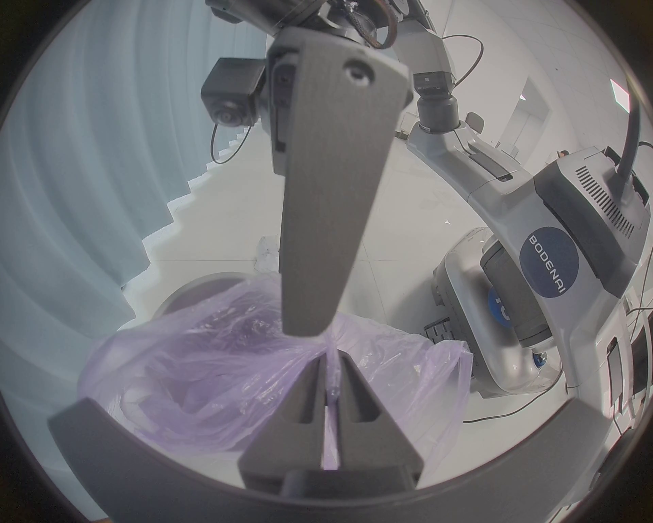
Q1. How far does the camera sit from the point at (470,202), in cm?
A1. The camera is 22.2 centimeters from the point at (470,202).

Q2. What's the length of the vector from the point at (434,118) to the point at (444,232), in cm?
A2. They're about 72.0 centimeters apart.

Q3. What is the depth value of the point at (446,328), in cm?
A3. The camera is 36.1 centimeters from the point at (446,328).

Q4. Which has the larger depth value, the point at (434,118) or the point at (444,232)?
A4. It's the point at (444,232).

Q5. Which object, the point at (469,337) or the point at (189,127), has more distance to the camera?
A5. It would be the point at (189,127).

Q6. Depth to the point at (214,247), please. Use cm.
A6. 55.7 centimeters, roughly.

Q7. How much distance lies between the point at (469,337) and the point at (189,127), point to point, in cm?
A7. About 119.4 centimeters, straight-line.

